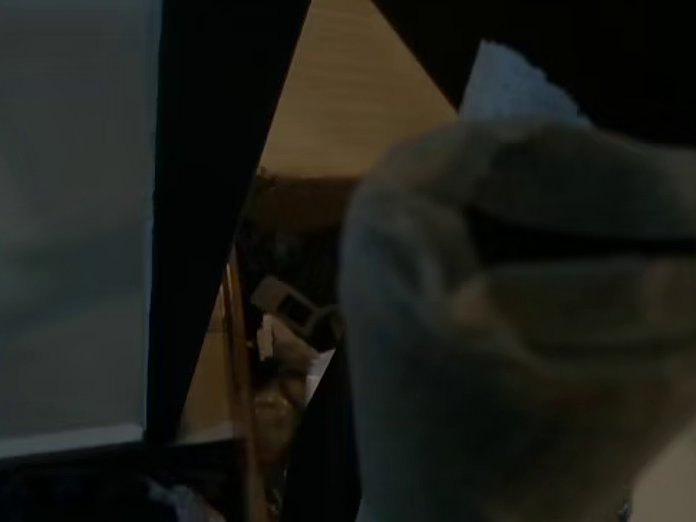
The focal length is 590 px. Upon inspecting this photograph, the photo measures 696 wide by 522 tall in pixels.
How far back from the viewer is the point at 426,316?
76mm

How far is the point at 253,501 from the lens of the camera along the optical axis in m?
0.531

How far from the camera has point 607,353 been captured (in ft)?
0.231

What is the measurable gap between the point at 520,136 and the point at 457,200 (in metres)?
0.013

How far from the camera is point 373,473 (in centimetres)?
10.0

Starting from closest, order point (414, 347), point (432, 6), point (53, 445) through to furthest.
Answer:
point (414, 347)
point (53, 445)
point (432, 6)

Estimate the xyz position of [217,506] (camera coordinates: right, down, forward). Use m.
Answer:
(-0.141, 0.266, 0.638)

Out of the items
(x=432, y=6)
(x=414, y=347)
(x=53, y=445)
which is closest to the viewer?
(x=414, y=347)

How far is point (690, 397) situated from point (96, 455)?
66.7cm

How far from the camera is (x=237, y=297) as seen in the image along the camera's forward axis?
1.960ft

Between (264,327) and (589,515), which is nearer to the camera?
(589,515)

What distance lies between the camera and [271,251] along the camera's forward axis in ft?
2.473

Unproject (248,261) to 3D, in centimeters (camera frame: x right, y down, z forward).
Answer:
(-12.1, 0.0, 71.9)

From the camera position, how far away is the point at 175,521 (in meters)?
0.596

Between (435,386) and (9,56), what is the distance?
12.0cm

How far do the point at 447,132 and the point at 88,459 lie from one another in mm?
655

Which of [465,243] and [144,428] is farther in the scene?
[144,428]

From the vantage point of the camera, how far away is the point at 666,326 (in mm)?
72

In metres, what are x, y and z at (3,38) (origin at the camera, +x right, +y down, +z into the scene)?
(-0.074, -0.048, 0.127)

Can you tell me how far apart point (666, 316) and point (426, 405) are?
0.109 feet

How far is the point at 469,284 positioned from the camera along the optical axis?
0.079m

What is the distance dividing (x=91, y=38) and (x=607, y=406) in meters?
0.126

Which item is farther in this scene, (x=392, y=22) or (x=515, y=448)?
(x=392, y=22)
